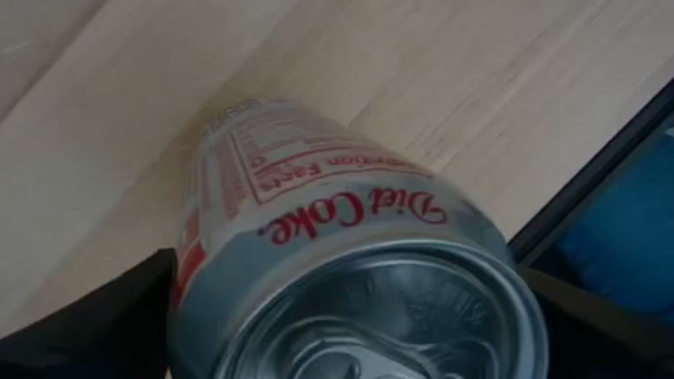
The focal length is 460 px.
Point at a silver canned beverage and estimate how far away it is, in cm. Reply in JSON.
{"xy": [355, 333], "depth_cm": 6.7}
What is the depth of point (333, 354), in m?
0.067
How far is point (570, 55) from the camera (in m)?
0.202
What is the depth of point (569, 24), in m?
0.197
